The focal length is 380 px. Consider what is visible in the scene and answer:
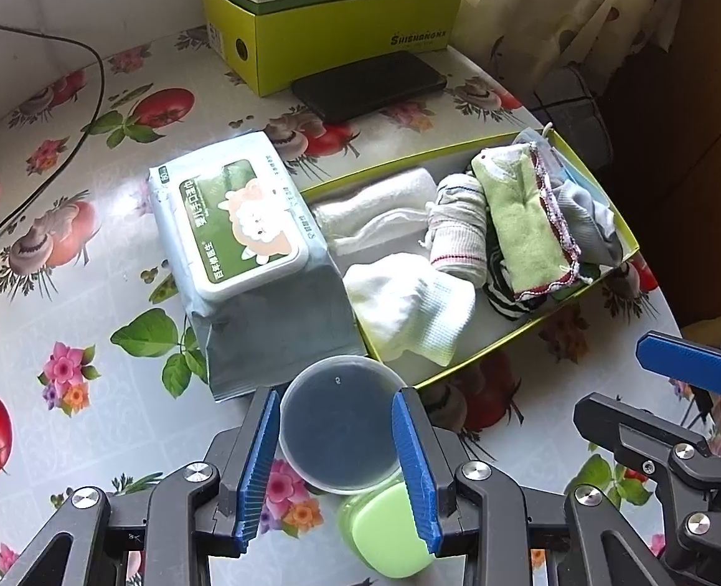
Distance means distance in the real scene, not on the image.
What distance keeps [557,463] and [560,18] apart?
1.815 ft

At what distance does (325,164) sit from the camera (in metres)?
0.316

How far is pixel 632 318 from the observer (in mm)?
304

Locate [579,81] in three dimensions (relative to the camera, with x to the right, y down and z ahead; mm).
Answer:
(496, -468, 653)

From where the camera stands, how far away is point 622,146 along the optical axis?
0.729 metres

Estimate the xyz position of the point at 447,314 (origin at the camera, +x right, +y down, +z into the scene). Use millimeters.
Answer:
(53, 13, 229)

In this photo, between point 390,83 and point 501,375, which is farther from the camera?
point 390,83

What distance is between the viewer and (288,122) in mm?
333

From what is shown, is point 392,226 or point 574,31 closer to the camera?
point 392,226

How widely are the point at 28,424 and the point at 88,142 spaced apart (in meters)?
0.279

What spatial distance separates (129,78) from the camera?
0.345 meters

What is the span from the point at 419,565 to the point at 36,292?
33.7 cm

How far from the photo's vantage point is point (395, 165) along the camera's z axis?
0.934 feet

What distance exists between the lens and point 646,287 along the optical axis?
32.0 centimetres

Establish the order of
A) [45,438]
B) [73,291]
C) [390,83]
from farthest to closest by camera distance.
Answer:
[390,83], [73,291], [45,438]

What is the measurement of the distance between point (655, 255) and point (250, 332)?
1.096m

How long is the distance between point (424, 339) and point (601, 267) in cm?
18.7

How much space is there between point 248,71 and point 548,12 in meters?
0.422

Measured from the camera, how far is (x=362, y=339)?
0.751ft

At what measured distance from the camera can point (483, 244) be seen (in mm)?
256

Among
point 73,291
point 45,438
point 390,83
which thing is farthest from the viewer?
point 390,83

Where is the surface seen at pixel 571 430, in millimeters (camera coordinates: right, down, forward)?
(167, 105, 254)

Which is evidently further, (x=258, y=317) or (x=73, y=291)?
(x=73, y=291)
